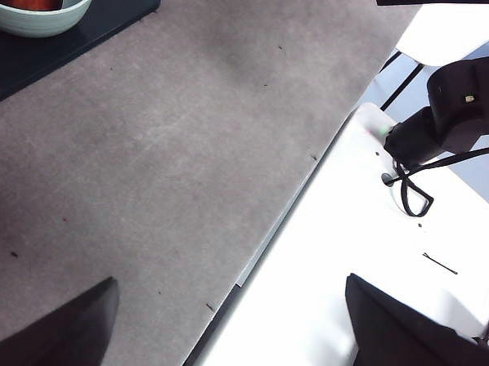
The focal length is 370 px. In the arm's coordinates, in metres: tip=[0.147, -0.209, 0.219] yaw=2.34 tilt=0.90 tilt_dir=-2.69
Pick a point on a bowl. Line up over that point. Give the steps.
Bowl: pixel (32, 20)
Spot straight below the gripper: (142, 346)
Offset right in the picture ≈ -0.123 m
Offset up in the picture ≈ 0.234 m
Picture right, in the arm's axes = (cos(yaw), sin(yaw)) = (cos(2.34), sin(2.34)) = (-0.696, 0.718)
Picture up, in the arm's axes = (-sin(yaw), cos(yaw)) = (-0.718, -0.696)
Move = offset right * picture right + offset up * picture up = -0.123 * (-0.696, 0.718) + 0.234 * (-0.718, -0.696) = (-0.082, -0.251) m
Target = tip + move = (0.147, -0.209) + (-0.082, -0.251) = (0.065, -0.460) m
Length of the move = sqrt((-0.082)^2 + (-0.251)^2) = 0.264 m
Lined up before the move (within 0.02 m)? 0.264 >= 0.02, so no
